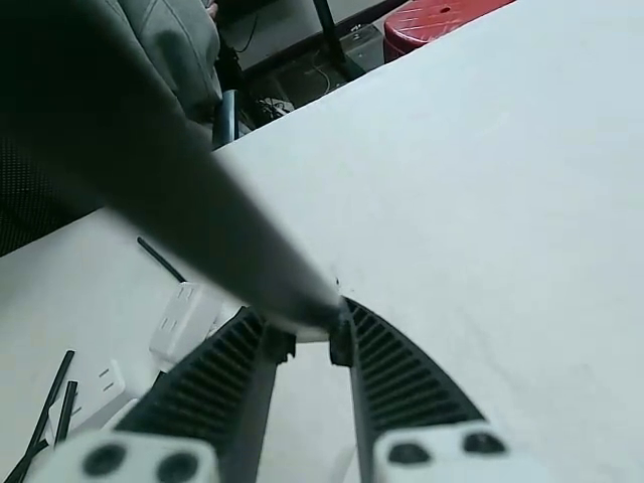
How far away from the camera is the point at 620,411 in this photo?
0.193 metres

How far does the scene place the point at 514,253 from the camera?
0.840 ft

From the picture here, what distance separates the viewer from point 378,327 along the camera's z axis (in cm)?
11.2

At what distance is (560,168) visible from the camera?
11.09 inches

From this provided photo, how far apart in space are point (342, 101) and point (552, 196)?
0.204 meters

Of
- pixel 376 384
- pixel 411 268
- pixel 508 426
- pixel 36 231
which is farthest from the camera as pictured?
pixel 36 231

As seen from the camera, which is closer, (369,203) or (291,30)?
(369,203)

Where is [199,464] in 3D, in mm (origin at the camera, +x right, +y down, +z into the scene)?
(-18, 36, 71)

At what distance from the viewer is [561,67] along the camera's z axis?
338 millimetres

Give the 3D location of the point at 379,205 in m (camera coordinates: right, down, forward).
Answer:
(0.044, -0.020, 0.313)

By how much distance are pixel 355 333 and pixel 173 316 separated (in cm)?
20.3

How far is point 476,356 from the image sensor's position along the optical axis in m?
0.227

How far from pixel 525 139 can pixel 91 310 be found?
335 millimetres

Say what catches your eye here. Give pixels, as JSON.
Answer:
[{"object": "held cord", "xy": [181, 191]}]

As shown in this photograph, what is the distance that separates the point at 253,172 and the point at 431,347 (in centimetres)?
21.7

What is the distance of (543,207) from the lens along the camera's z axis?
26.8 cm

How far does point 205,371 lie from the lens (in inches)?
3.72

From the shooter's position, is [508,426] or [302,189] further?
[302,189]
